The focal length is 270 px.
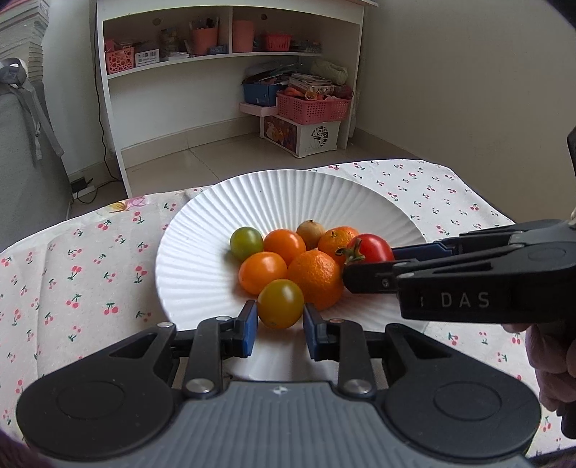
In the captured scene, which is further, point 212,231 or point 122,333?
point 212,231

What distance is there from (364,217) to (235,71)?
117.0cm

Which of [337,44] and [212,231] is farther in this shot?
[337,44]

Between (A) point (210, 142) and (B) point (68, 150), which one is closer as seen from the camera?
(B) point (68, 150)

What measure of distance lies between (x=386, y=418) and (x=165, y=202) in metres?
0.287

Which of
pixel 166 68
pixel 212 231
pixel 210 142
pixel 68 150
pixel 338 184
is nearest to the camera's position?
pixel 212 231

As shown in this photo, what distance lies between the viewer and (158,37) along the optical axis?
0.718 m

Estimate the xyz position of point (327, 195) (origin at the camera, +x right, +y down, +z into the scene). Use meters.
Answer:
(0.047, -0.050, 0.258)

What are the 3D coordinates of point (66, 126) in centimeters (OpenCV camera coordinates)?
(-82.4, -46.4, 70.8)

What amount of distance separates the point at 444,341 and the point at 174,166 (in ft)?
3.659

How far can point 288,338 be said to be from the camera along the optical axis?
15.9 centimetres

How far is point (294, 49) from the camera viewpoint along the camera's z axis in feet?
3.150

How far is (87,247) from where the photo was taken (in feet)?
0.739

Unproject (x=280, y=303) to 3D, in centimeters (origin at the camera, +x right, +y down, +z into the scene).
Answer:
(0.1, 3.1, 14.5)

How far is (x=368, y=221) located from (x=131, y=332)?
221mm

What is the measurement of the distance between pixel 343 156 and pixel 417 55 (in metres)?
0.582

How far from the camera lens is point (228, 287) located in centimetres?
19.1

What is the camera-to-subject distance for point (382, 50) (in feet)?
2.794

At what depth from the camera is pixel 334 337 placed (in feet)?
0.339

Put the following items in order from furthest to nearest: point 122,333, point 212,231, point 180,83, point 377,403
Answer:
point 180,83, point 212,231, point 122,333, point 377,403

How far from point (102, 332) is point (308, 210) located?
0.212 metres

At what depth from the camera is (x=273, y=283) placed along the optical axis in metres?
0.154

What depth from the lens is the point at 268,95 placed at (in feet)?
3.386
